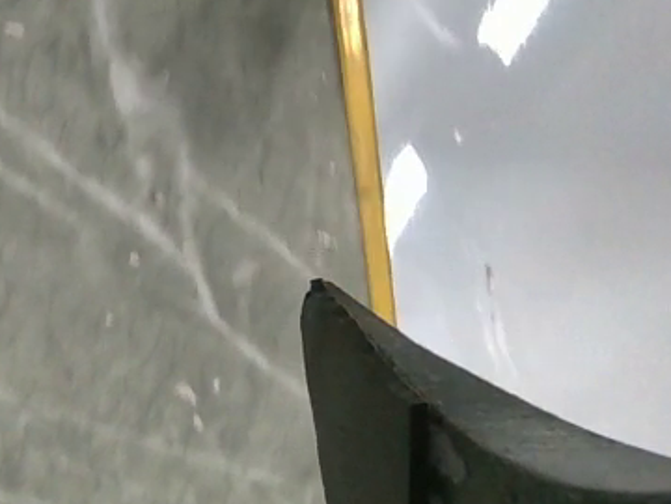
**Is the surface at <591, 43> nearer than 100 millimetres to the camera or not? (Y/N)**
N

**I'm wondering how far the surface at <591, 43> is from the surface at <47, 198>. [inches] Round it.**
5 inches

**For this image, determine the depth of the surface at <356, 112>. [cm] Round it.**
19 centimetres

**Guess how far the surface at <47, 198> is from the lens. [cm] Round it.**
19 centimetres

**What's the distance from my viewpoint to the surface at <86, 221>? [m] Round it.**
0.20 metres

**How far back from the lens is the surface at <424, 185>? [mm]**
198 millimetres

